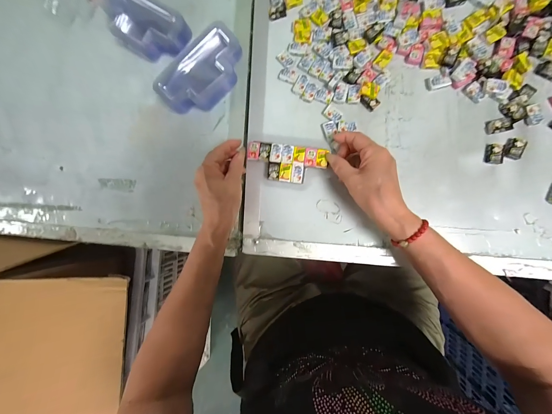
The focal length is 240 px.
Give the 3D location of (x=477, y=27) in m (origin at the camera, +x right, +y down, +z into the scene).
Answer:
(0.277, -0.246, 0.325)

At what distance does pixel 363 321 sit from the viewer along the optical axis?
1.326 feet

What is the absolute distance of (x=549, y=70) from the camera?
1.022 feet

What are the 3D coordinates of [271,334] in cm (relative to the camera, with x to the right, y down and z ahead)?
(-0.7, 22.4, 41.5)

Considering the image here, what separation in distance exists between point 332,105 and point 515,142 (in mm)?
247

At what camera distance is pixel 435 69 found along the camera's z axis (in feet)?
1.094

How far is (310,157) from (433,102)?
19.3 centimetres

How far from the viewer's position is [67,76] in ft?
1.409

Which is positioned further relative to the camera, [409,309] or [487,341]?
[409,309]

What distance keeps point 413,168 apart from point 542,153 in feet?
0.536

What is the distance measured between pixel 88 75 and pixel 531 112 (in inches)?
27.16

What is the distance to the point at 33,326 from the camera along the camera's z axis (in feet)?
1.232

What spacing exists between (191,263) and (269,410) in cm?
26.4

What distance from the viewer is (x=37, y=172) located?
43.0 cm

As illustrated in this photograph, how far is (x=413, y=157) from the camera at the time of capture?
33.6cm

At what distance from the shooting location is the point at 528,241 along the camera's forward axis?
1.038 ft

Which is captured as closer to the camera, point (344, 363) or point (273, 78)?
point (344, 363)

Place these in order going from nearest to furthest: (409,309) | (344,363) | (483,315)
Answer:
(483,315) → (344,363) → (409,309)

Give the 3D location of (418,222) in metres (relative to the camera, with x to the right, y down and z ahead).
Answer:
(0.155, 0.016, 0.258)

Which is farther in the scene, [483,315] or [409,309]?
[409,309]

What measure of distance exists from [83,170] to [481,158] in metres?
0.636

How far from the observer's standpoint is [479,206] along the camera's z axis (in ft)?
1.069

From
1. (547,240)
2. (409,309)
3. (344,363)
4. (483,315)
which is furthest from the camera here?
(409,309)
